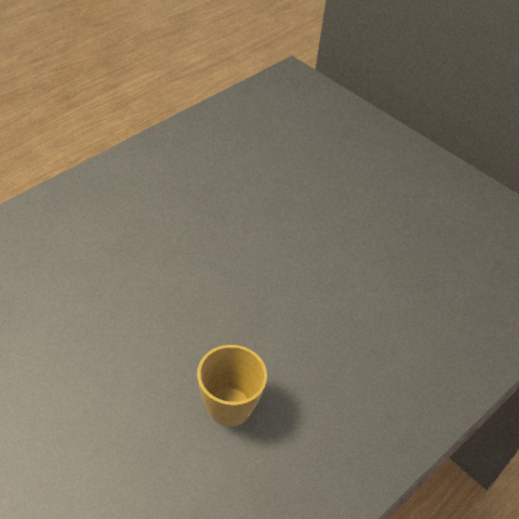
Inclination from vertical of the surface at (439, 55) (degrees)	0 degrees
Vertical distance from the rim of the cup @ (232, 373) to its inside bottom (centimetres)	5.1 centimeters
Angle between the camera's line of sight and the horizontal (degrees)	49 degrees
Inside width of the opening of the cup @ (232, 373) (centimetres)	5.3 centimeters
